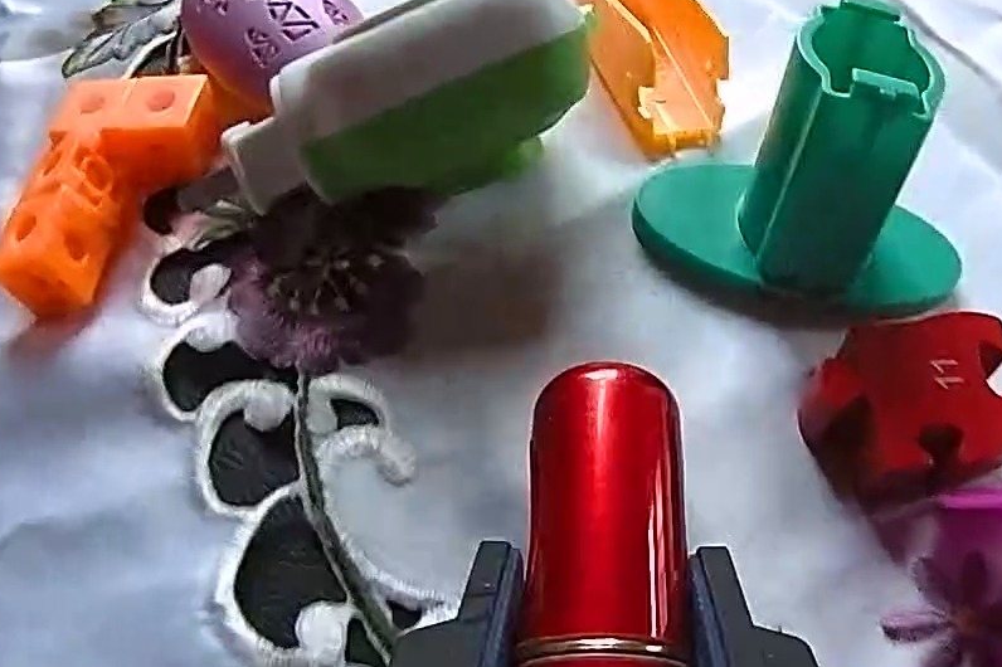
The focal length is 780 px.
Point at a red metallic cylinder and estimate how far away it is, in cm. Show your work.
Location: (603, 592)
Edges: (524, 590), (687, 595)
Size in pixels = sqrt((687 - 524)^2 + (595 - 590)^2) = 163 px
True size ≈ 2.4 cm
Depth = focal length * true size / size in pixels = 780 * 2.4 / 163 = 11.5 cm
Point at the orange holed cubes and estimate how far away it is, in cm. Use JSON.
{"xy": [84, 201], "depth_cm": 14.3}
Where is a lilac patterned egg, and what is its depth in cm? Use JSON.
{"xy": [267, 19], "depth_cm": 16.6}
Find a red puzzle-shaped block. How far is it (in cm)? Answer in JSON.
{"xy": [915, 409], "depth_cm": 13.5}
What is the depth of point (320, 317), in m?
0.150
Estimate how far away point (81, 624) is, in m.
0.111
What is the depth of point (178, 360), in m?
0.141
